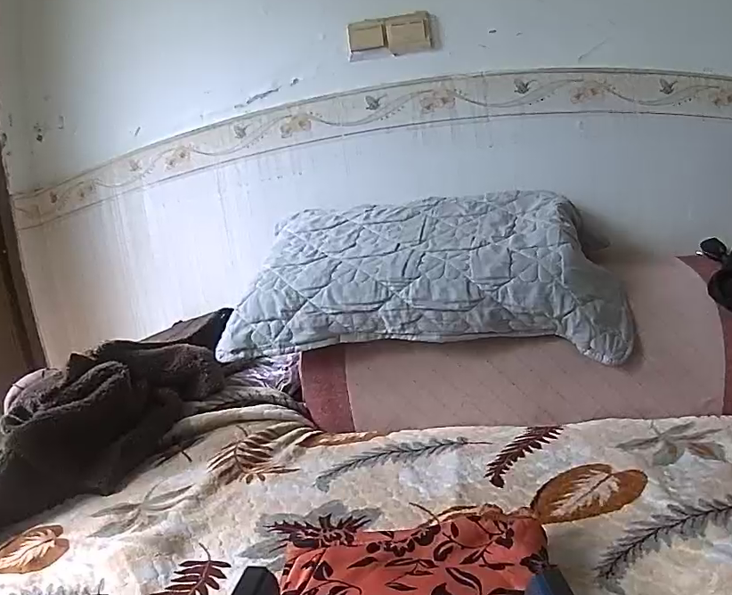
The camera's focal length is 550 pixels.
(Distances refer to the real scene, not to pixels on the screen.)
The distance from the spot at column 346, row 553 to the spot at column 594, row 141 is 91.6 cm.
Measured point to point, the spot at column 355, row 436 and the spot at column 194, row 17 are 103.6 cm apart.
A string stretched from the spot at column 449, row 51 to the spot at column 646, row 485 would measure 89.2 cm.
The distance from the camera to the spot at column 594, row 141 exceeds that to the spot at column 355, row 436 by 16.4 cm.
In this image, the depth of the spot at column 646, row 485 is roughly 56.5 cm.
